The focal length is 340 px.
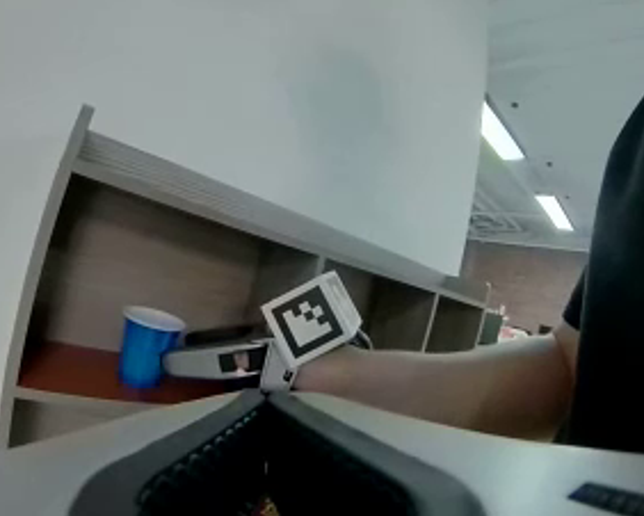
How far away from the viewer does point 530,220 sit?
5109 mm

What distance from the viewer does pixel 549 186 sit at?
3.885 m

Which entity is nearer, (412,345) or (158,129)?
(158,129)

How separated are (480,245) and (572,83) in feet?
15.363

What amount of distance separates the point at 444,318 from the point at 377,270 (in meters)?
0.401

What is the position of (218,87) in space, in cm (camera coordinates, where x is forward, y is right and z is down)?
(44.9, -14.7, -24.9)

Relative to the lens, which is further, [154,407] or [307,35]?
[307,35]

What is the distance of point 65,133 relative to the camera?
32.5 centimetres

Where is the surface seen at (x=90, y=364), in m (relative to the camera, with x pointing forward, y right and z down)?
(0.340, -0.264, 0.131)

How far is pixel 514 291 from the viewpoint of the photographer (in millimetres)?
5776

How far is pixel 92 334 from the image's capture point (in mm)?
380

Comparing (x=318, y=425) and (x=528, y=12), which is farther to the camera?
(x=528, y=12)

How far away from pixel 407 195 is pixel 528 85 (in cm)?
229.5

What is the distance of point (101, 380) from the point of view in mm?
318

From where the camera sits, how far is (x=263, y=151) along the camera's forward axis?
0.517m

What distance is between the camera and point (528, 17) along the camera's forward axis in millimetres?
1626

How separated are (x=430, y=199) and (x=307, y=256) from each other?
19.81 inches

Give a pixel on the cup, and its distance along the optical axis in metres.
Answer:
(147,348), 0.337 metres
